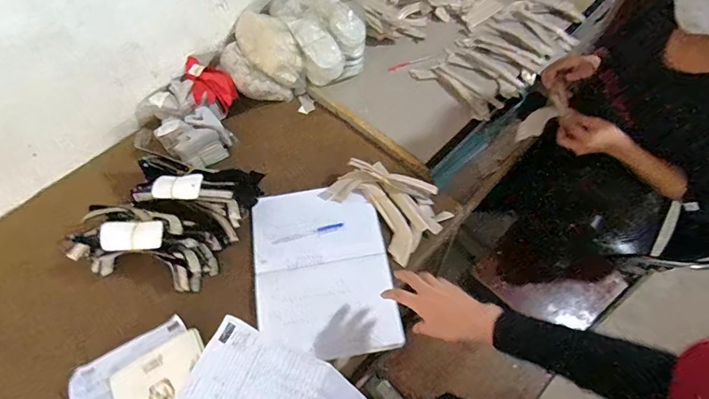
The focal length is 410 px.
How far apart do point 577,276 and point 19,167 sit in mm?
1278

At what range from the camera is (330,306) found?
742 millimetres

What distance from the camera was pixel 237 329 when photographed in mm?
503

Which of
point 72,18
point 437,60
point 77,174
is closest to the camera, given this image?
point 72,18

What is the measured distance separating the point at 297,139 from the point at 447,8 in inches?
21.89

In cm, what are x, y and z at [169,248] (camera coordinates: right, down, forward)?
(-33.0, 8.8, 73.6)

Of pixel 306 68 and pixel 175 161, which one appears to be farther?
pixel 306 68

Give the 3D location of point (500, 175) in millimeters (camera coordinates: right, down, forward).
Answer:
(361, -60, 1013)

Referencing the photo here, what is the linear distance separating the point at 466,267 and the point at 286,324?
20.74 inches

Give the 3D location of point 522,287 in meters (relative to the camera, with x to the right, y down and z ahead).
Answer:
(0.428, 0.224, 1.046)

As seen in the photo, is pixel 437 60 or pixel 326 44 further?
pixel 437 60

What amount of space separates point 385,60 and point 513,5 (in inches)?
17.03

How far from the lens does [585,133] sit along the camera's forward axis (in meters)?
0.879

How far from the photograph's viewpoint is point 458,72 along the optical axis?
1.002 m

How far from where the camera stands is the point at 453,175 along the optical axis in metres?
1.006

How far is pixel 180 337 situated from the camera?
0.700 metres

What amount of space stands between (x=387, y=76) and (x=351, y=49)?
118 mm

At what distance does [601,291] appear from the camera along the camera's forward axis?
3.408ft

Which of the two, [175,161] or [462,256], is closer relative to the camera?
[175,161]

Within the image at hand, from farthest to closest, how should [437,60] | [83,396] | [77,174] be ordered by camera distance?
[437,60] → [77,174] → [83,396]

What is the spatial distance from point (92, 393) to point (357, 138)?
68.1 centimetres

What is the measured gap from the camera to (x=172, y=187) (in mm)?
770

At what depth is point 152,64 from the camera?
2.940 ft
